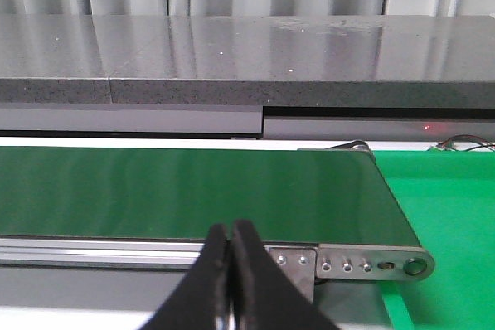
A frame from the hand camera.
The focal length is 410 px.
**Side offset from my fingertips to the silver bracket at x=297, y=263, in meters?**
Right: 0.047 m.

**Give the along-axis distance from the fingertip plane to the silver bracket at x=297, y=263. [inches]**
About 6.0 in.

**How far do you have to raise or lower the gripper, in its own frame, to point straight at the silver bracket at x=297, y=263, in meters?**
Down: 0.117 m.

